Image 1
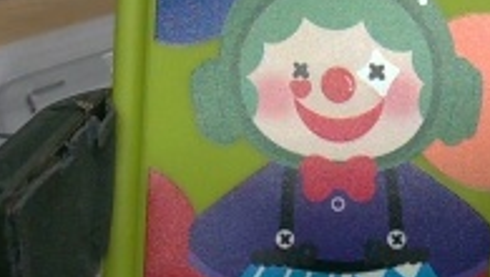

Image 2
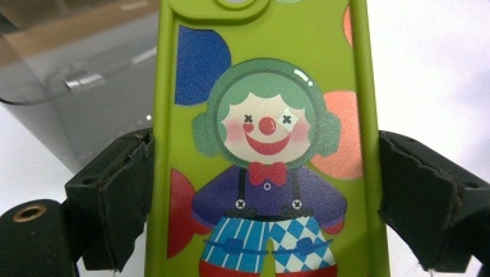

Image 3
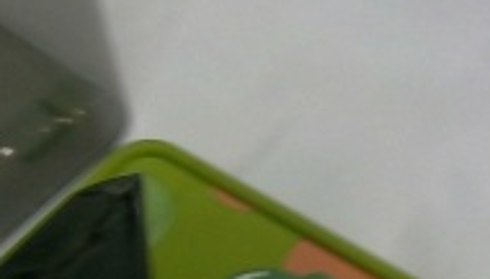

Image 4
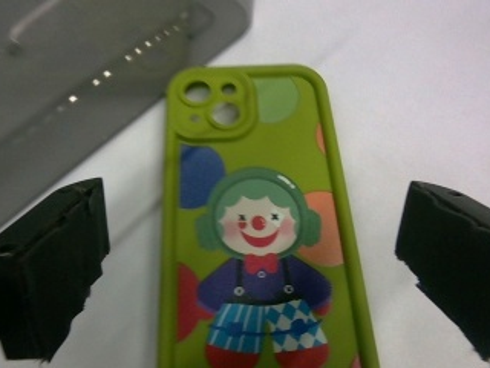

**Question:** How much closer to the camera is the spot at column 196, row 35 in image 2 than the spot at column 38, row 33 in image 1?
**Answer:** 0.259 metres

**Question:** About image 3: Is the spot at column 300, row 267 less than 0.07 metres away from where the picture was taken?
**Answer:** no

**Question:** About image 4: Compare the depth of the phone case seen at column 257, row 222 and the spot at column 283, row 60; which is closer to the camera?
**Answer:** the phone case seen at column 257, row 222

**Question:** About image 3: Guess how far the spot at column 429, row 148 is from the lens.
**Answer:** 0.193 metres

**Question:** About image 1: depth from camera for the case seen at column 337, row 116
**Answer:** 0.084 metres

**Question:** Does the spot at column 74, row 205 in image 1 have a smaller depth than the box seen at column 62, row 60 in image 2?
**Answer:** yes

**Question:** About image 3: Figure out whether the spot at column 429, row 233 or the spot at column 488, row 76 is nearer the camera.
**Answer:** the spot at column 429, row 233

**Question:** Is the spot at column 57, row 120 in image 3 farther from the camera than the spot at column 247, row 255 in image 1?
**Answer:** yes

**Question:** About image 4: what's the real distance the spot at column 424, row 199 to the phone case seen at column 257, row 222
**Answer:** 0.064 metres

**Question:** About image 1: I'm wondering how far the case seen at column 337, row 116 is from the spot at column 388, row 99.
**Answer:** 0.008 metres

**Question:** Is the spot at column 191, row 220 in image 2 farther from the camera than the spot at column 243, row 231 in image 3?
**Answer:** no

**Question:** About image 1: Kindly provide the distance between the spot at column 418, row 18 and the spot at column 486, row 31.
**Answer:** 0.011 metres

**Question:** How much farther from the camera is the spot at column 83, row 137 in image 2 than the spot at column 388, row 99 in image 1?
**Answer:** 0.068 metres

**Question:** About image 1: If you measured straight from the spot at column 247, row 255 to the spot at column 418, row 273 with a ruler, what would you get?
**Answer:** 0.025 metres

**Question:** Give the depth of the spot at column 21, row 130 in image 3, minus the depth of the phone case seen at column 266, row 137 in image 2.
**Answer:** 0.117 metres

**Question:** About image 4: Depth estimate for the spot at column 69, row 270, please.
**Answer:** 0.068 metres

